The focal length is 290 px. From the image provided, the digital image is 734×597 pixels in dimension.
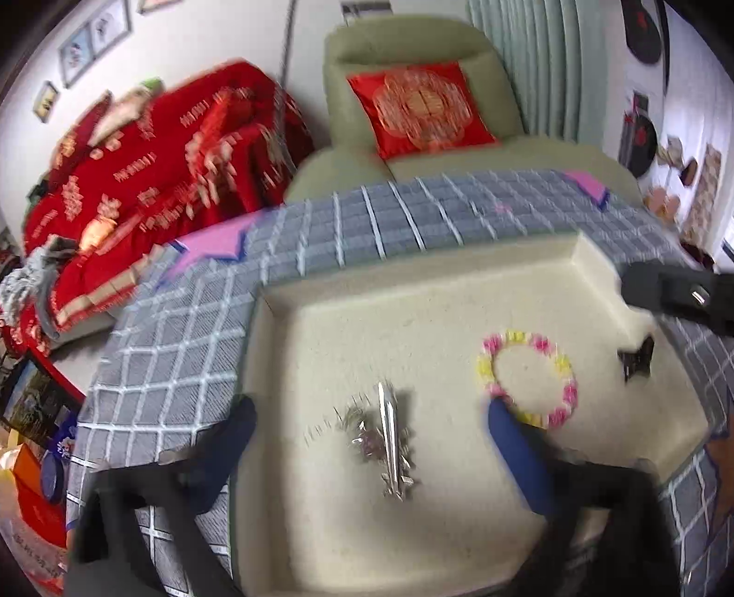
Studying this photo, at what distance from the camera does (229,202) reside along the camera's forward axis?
27.52 inches

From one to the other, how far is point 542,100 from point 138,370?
1405 mm

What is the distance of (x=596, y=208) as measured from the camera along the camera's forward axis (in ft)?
0.973

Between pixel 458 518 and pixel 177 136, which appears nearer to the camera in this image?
pixel 458 518

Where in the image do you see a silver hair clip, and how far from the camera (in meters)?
(389, 446), 0.137 meters

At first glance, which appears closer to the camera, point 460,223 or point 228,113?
point 460,223

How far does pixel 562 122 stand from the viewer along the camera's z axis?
76.1 cm

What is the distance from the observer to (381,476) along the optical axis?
130 millimetres

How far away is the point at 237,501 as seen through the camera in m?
0.103

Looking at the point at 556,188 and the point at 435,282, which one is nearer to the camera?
the point at 435,282

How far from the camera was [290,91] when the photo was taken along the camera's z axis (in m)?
1.146

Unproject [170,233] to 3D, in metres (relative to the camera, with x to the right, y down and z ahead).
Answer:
(-0.623, -0.215, 0.739)

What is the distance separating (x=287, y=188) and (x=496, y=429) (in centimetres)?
75.9

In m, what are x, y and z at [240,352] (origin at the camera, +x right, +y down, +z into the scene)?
(-0.081, 0.033, 0.168)

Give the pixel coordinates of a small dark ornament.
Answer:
(638,360)

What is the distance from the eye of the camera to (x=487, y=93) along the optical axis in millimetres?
826

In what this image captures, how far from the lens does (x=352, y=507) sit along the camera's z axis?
120 mm

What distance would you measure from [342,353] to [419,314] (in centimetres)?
6.3

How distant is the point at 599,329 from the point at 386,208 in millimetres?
260
